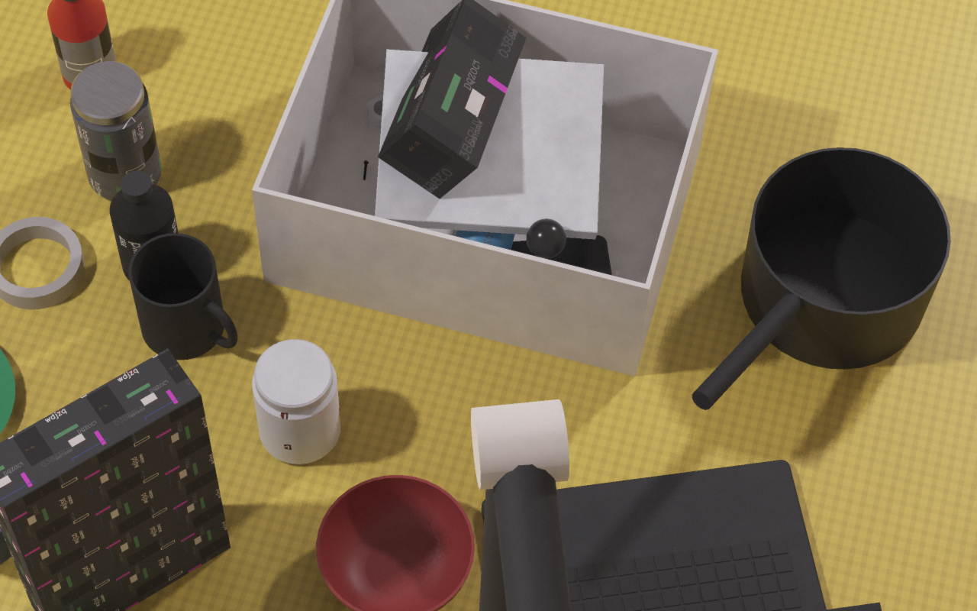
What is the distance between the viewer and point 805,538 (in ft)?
6.898

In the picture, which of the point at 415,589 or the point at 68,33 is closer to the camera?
the point at 415,589

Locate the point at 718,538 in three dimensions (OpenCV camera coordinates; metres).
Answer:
(0.224, 0.227, 2.100)

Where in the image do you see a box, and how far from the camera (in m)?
(453, 98), 2.135 m

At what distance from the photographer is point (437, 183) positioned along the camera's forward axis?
214.7 cm

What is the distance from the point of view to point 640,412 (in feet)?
7.166

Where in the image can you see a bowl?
[395,545]

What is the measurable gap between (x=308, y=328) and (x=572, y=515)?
0.344 m

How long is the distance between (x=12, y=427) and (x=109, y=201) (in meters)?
0.282

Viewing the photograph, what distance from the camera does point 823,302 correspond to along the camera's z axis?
88.64 inches

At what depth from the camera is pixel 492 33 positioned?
2.204 metres

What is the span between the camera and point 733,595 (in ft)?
6.788

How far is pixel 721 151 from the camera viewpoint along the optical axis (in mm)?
2353

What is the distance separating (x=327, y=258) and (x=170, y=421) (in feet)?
1.276

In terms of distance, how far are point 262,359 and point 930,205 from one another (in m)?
0.697

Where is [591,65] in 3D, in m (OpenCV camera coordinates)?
(0.106, -0.246, 2.216)

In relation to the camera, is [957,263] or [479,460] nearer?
[479,460]

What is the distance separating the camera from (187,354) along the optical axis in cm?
219.7
